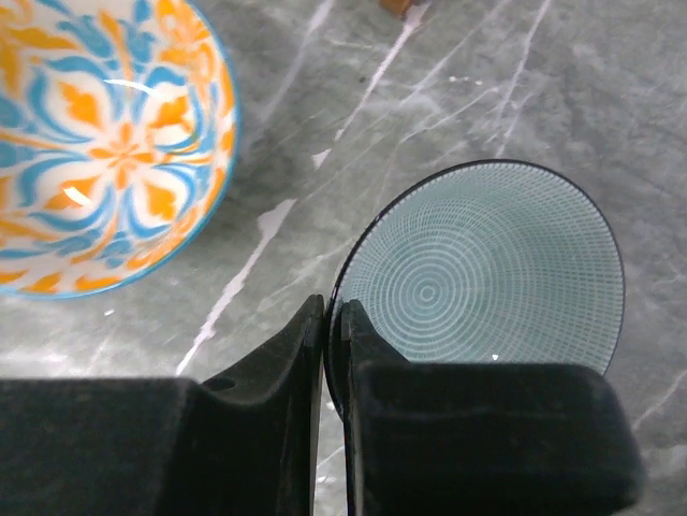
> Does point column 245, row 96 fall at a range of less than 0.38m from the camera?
yes
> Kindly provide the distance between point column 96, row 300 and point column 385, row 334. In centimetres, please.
13.4
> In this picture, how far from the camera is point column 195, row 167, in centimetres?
18.3
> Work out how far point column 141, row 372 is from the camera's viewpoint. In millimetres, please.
194
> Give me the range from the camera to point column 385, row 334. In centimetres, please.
16.9
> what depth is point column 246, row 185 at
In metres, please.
0.198
